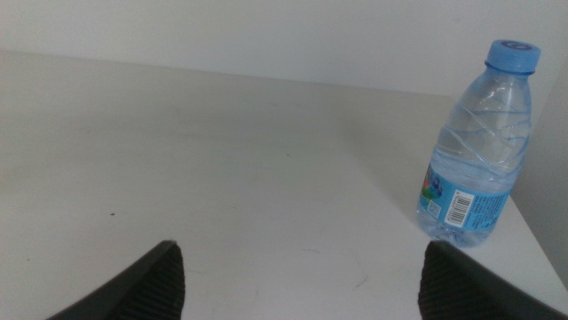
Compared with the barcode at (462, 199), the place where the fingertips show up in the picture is lower.
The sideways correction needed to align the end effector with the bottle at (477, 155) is 0.136 meters right.
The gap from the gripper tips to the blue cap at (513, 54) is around 0.230 meters.
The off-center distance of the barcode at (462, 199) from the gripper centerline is 0.132 meters right.
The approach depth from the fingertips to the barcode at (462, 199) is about 0.184 meters.
